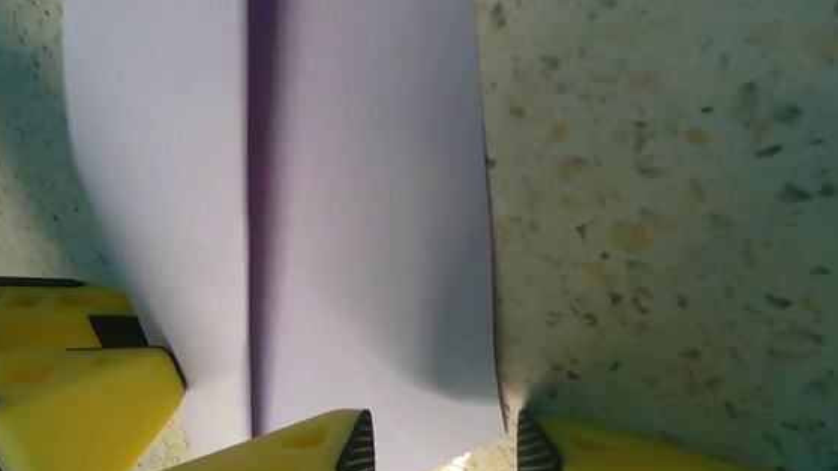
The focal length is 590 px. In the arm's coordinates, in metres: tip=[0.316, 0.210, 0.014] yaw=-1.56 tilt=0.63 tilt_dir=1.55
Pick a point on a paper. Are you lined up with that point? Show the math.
Paper: at (375, 303)
Going straight down, the gripper lands at: (474, 411)
Offset right in the image ≈ -0.021 m
Offset up in the image ≈ 0.014 m
Image right, in the arm's axes = (cos(yaw), sin(yaw)) = (cos(-1.56), sin(-1.56)) = (0.011, -1.000)
Image up, in the arm's axes = (-sin(yaw), cos(yaw)) = (1.000, 0.011)
Move = offset right × image right + offset up × image up = -0.021 × (0.011, -1.000) + 0.014 × (1.000, 0.011) = (0.014, 0.021) m
New position = tip + move = (0.316, 0.210) + (0.014, 0.021) = (0.330, 0.231) m
Distance to move = √(0.014² + 0.021²) = 0.025 m
Lined up (within 0.02 m)? 0.025 ≥ 0.02, so no
